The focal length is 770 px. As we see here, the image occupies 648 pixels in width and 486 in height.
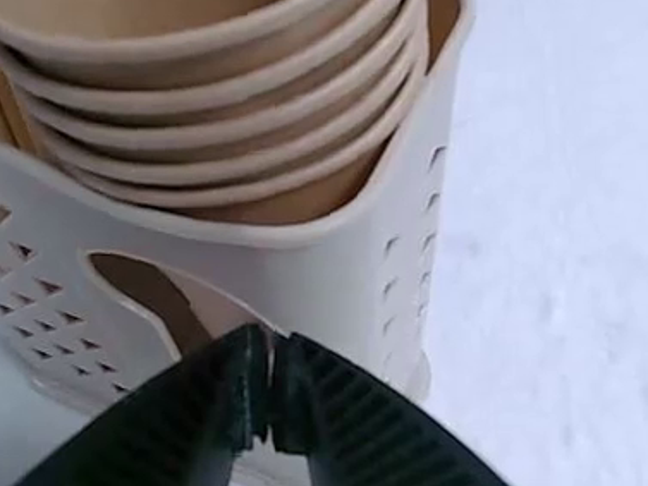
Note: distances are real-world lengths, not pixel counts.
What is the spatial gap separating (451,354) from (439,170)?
0.395 ft

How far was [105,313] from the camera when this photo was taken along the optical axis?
18.8 cm

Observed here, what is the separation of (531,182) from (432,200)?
0.153 metres

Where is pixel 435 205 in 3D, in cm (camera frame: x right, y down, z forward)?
(2.6, -0.9, 18.0)

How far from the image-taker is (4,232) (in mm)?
175

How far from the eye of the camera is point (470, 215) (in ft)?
1.015

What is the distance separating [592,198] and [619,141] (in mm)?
34

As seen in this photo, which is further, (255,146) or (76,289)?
(76,289)

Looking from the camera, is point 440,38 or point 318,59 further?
point 440,38

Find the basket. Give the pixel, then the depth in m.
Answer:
[337,270], 0.136 m

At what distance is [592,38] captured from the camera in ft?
1.189

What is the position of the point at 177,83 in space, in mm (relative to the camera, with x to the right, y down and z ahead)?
(-20, -22, 106)

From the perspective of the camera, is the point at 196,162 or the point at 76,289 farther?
the point at 76,289

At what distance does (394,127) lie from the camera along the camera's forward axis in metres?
0.128

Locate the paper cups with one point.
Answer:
(201, 14)

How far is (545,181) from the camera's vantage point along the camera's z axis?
1.037 feet

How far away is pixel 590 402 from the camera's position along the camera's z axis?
0.261 metres

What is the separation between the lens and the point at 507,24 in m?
0.373

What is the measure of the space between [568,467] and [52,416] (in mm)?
175
